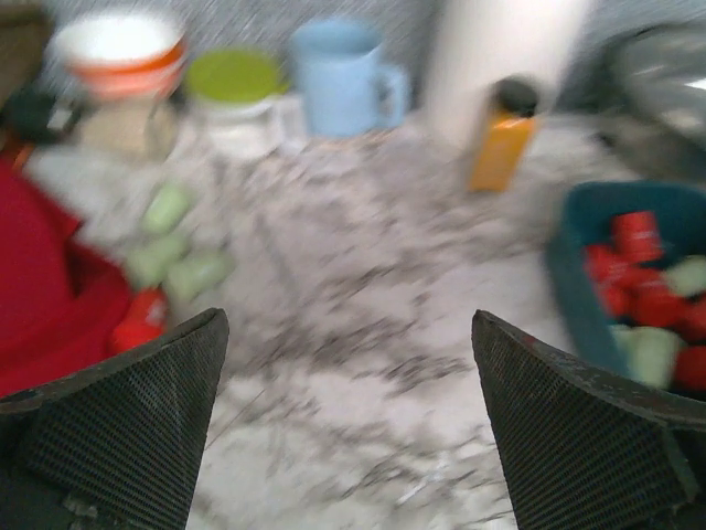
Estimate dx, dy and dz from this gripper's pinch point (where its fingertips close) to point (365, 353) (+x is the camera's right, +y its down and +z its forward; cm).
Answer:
(1.6, 4.9, 18.4)

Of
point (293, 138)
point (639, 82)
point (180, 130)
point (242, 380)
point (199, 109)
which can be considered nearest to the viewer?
point (242, 380)

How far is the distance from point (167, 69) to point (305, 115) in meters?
0.15

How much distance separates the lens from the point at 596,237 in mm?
409

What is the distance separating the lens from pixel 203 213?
0.40 metres

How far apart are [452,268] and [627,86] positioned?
0.26 m

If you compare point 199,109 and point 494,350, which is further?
point 199,109

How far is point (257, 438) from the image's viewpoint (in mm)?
293

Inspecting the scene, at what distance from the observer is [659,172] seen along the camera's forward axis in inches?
17.60

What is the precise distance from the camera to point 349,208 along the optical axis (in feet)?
1.37

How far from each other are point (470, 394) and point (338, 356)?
0.10 metres

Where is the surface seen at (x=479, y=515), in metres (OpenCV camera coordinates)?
(0.082, 0.160, 0.276)

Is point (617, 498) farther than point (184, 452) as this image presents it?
No

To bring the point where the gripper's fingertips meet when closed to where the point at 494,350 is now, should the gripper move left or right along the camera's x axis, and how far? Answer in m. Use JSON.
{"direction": "right", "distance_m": 0.048}

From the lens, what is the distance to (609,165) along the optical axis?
1.583ft

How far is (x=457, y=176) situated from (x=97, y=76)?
36.4 cm

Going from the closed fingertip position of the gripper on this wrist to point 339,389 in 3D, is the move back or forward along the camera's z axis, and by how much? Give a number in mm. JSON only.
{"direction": "forward", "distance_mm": 167}

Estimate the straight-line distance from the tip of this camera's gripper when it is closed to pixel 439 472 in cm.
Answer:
19.6

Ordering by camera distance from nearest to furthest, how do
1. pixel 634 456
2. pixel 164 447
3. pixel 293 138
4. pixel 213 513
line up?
pixel 634 456
pixel 164 447
pixel 213 513
pixel 293 138

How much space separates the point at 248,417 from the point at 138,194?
0.24 m

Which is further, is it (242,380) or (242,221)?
(242,221)

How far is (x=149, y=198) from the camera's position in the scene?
1.337 ft

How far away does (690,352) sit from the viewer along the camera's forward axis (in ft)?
1.07

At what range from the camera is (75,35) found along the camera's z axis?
1.383ft

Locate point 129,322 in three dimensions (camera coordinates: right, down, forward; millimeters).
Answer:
(-158, 40, 305)

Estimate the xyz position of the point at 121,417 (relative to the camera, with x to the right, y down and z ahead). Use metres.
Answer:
(-0.045, 0.029, 0.083)

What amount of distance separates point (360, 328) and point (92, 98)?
1.142 feet
